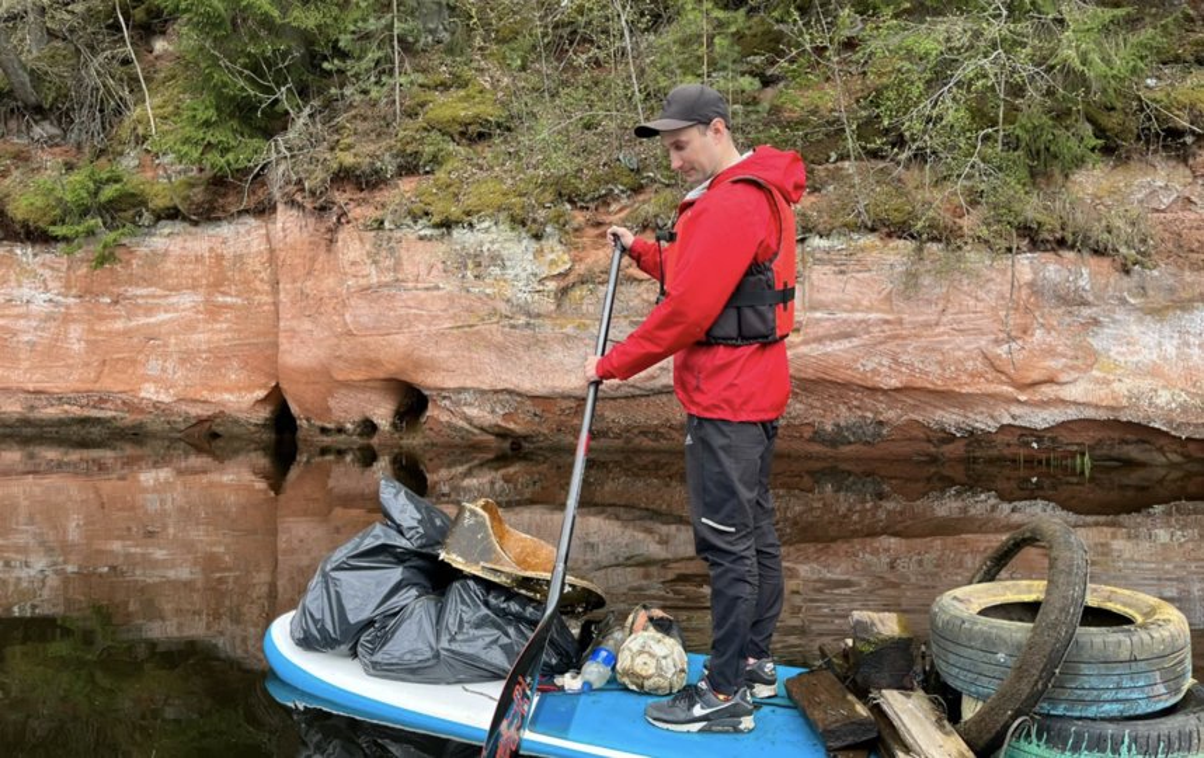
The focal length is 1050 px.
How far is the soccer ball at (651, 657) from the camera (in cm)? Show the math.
Endpoints: (616, 661), (688, 661)
Physical size: about 28.7 cm
Size in the image = 688 - 616 = 72 px
Depth = focal length * physical size / size in the image = 1050 * 28.7 / 72 = 418.5 cm
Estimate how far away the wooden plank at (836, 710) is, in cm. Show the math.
Endpoints: (807, 670), (862, 746)
Physical size: about 32.9 cm
Size in the image = sqrt((862 - 807)^2 + (746 - 670)^2) = 94 px
Depth = focal length * physical size / size in the image = 1050 * 32.9 / 94 = 367.5 cm
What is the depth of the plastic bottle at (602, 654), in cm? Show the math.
Endpoints: (612, 628), (594, 689)
Physical size: about 26.9 cm
Size in the image = sqrt((612 - 594)^2 + (689 - 628)^2) = 64 px
Depth = focal length * physical size / size in the image = 1050 * 26.9 / 64 = 441.3 cm
